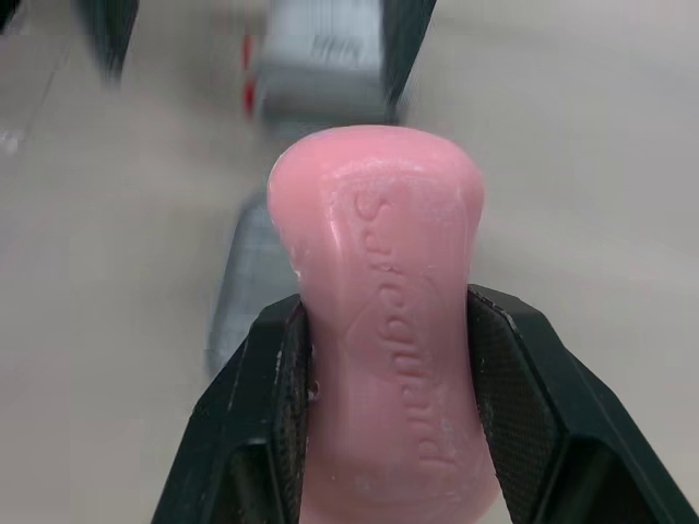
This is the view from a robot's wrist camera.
Query: Does the camera see the spot at pixel [21, 22] from a shorter distance than the spot at pixel [480, 495]?
Result: no
Query: what depth is the spot at pixel [388, 390] at
Result: 78 mm
Query: Where along the depth axis is the spot at pixel [383, 384], counting from the camera?
Result: 78 mm
Query: What distance is the spot at pixel [314, 31] from the camera at?
Result: 180 mm
Query: Of the two, the spot at pixel [275, 489] and the spot at pixel [292, 84], which one is farther back?
Result: the spot at pixel [292, 84]
Query: Distance, the spot at pixel [314, 31] to the spot at pixel [480, 495]?
Result: 178 mm
